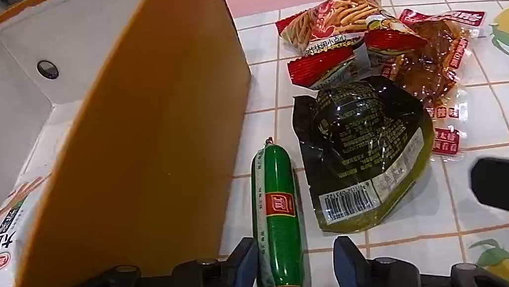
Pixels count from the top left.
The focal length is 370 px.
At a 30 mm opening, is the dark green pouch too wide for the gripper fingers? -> Yes
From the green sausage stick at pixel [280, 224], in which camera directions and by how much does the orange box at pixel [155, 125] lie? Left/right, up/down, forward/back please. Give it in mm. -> 48 mm left, then 43 mm up, then 30 mm back
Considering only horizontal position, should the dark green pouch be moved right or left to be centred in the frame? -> Left
